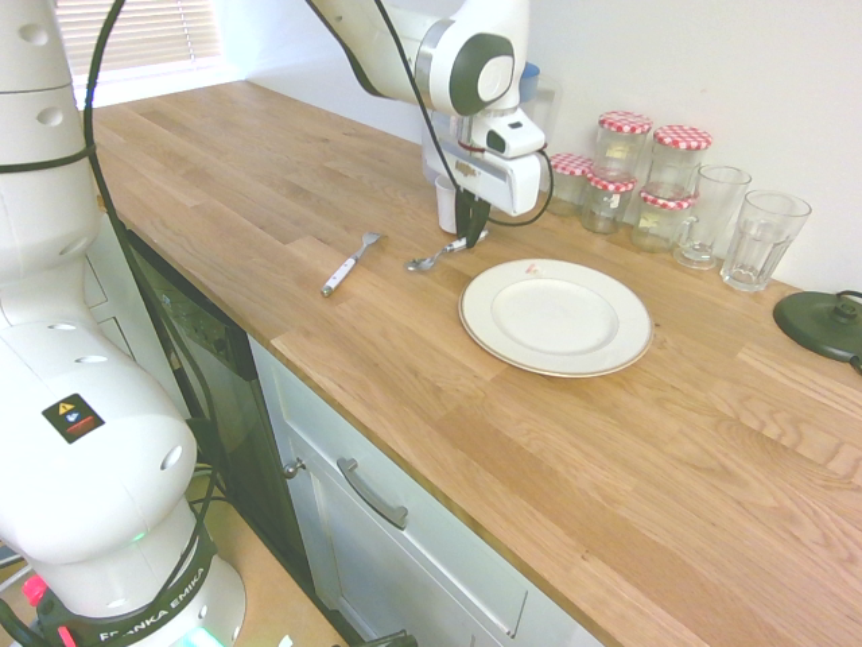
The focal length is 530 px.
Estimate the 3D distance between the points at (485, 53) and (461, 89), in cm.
4.3
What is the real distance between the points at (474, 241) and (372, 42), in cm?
32.2
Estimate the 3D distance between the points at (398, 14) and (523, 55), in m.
0.154
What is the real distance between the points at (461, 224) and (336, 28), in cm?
33.0
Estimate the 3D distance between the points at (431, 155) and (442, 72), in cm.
23.5
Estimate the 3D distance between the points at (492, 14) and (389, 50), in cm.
11.7
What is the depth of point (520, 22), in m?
0.601
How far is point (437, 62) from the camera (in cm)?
55.5
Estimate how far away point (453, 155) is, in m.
0.751
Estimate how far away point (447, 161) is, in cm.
76.4
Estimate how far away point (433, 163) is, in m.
0.792
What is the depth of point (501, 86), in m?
0.593
